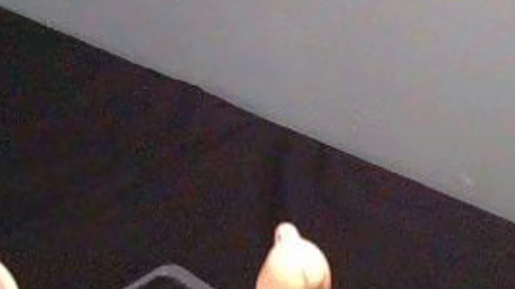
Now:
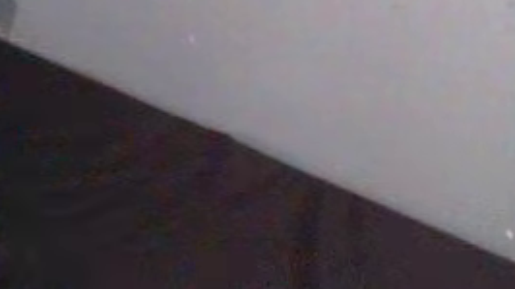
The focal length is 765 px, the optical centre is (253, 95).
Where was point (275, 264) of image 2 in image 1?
[246, 203]
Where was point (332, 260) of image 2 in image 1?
[299, 199]
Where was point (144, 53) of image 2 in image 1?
[115, 5]
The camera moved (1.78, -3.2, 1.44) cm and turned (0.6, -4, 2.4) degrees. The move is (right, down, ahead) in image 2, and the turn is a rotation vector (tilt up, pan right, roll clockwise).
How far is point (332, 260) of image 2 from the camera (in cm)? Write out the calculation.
Match in image 1: (299, 199)
Lens distortion: small
Without the rotation = (299, 199) rotated by (-0.6, 4, -2.4) degrees = (358, 205)
Parallax in y = 205 − 260 = -55 px
Pixels from centre = 205 − 95 = 110 px
Depth = (focal length × move down − pixels from centre × move ahead) ÷ parallax = (765 × (-3.2) − 110 × 1.44) ÷ (-55) = (-2448 − 158.4) ÷ (-55) = -2606.4 ÷ (-55) = 47.4 cm
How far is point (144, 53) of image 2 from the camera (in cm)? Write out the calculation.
Match in image 1: (115, 5)
Lens distortion: small
Without the rotation = (115, 5) rotated by (-0.6, 4, -2.4) degrees = (166, 19)
Parallax in y = 19 − 53 = -34 px
Pixels from centre = 19 − 95 = -76 px
Depth = (focal length × move down − pixels from centre × move ahead) ÷ parallax = (765 × (-3.2) − (-76) × 1.44) ÷ (-34) = (-2448 − (-109.44)) ÷ (-34) = -2338.56 ÷ (-34) = 68.8 cm
